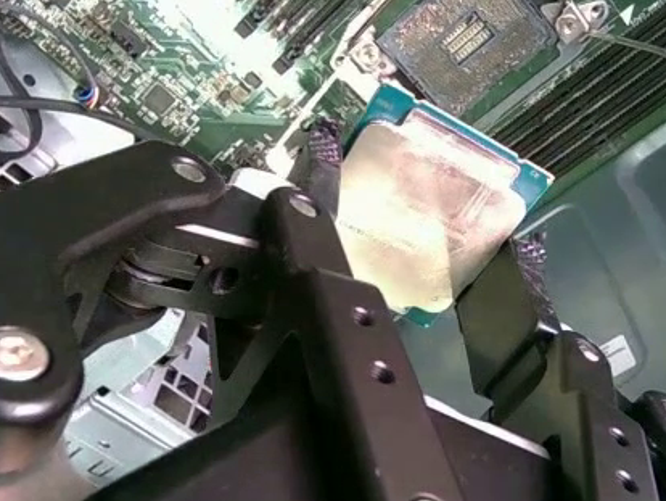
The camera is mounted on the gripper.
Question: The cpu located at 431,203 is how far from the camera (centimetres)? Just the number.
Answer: 14.1

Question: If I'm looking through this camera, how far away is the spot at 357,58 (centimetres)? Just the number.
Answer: 27.4

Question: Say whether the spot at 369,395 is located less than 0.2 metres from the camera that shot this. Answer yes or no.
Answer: Yes.

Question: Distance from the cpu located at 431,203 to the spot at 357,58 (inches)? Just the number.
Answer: 6.0

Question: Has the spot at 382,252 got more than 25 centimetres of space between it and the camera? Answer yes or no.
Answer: No.

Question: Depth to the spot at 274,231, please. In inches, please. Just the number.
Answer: 4.1

